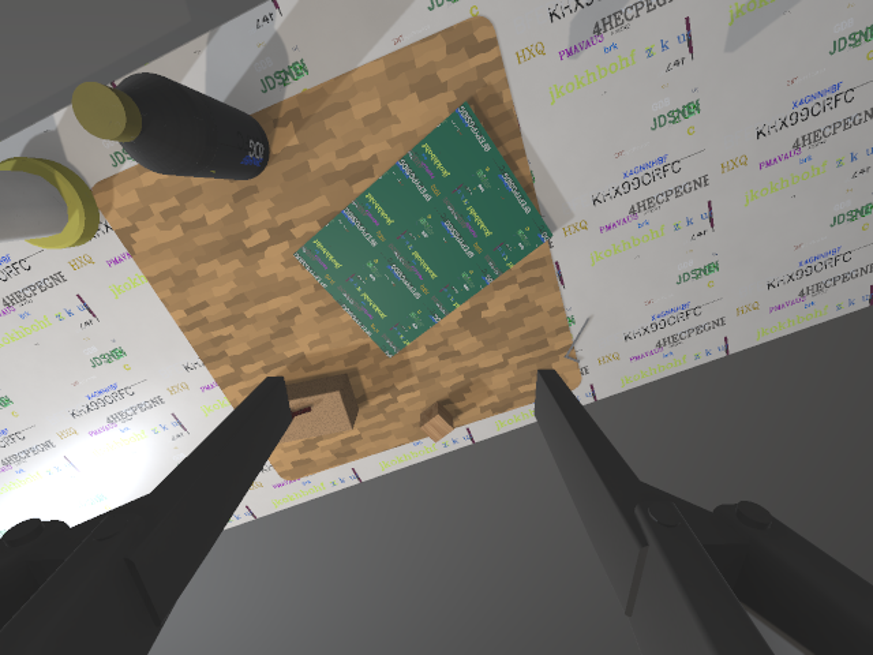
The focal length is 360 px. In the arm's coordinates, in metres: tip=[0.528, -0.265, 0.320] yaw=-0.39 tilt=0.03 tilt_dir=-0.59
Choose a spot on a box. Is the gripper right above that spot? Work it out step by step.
Box: pixel (325, 407)
Spot straight below the gripper: (421, 254)
Gap right in the picture ≈ -0.124 m
Gap up in the picture ≈ -0.172 m
Picture right, in the arm's axes = (cos(yaw), sin(yaw)) = (cos(-0.39), sin(-0.39)) = (0.925, -0.380)
Picture up, in the arm's axes = (-sin(yaw), cos(yaw)) = (0.380, 0.925)
Move = gap right * picture right + gap up * picture up = -0.124 * (0.925, -0.380) + (-0.172) * (0.380, 0.925) = (-0.180, -0.112) m
Target = tip + move = (0.528, -0.265) + (-0.180, -0.112) = (0.348, -0.377) m
Distance to move = sqrt((-0.180)^2 + (-0.112)^2) = 0.212 m
Lined up (within 0.02 m)? 0.212 >= 0.02, so no
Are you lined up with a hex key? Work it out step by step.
Hex key: pixel (574, 343)
Spot straight below the gripper: (421, 254)
Gap right in the picture ≈ 0.188 m
Gap up in the picture ≈ -0.121 m
Picture right, in the arm's axes = (cos(yaw), sin(yaw)) = (cos(-0.39), sin(-0.39)) = (0.925, -0.380)
Picture up, in the arm's axes = (-sin(yaw), cos(yaw)) = (0.380, 0.925)
Move = gap right * picture right + gap up * picture up = 0.188 * (0.925, -0.380) + (-0.121) * (0.380, 0.925) = (0.128, -0.183) m
Target = tip + move = (0.528, -0.265) + (0.128, -0.183) = (0.656, -0.448) m
Distance to move = sqrt(0.128^2 + (-0.183)^2) = 0.223 m
Lined up (within 0.02 m)? 0.223 >= 0.02, so no
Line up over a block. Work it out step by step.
Block: pixel (437, 422)
Spot straight below the gripper: (421, 254)
Gap right in the picture ≈ 0.010 m
Gap up in the picture ≈ -0.210 m
Picture right, in the arm's axes = (cos(yaw), sin(yaw)) = (cos(-0.39), sin(-0.39)) = (0.925, -0.380)
Picture up, in the arm's axes = (-sin(yaw), cos(yaw)) = (0.380, 0.925)
Move = gap right * picture right + gap up * picture up = 0.010 * (0.925, -0.380) + (-0.210) * (0.380, 0.925) = (-0.071, -0.198) m
Target = tip + move = (0.528, -0.265) + (-0.071, -0.198) = (0.457, -0.463) m
Distance to move = sqrt((-0.071)^2 + (-0.198)^2) = 0.210 m
Already lined up (within 0.02 m)? 0.210 >= 0.02, so no
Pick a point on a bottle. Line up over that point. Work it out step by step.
Bottle: pixel (173, 127)
Spot straight below the gripper: (421, 254)
Gap right in the picture ≈ -0.164 m
Gap up in the picture ≈ 0.111 m
Picture right, in the arm's axes = (cos(yaw), sin(yaw)) = (cos(-0.39), sin(-0.39)) = (0.925, -0.380)
Picture up, in the arm's axes = (-sin(yaw), cos(yaw)) = (0.380, 0.925)
Move = gap right * picture right + gap up * picture up = -0.164 * (0.925, -0.380) + 0.111 * (0.380, 0.925) = (-0.110, 0.165) m
Target = tip + move = (0.528, -0.265) + (-0.110, 0.165) = (0.418, -0.100) m
Distance to move = sqrt((-0.110)^2 + 0.165^2) = 0.198 m
Already lined up (within 0.02 m)? 0.198 >= 0.02, so no
